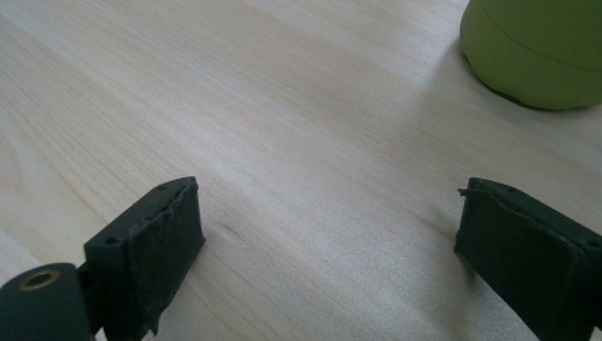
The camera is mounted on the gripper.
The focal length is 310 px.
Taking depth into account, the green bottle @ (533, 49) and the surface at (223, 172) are 11.6 centimeters apart.
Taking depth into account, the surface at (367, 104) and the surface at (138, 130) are 9.3 centimeters apart.
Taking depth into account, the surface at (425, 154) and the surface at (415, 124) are 1.4 centimeters apart.
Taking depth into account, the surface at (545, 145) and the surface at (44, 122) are 20.0 centimeters apart.
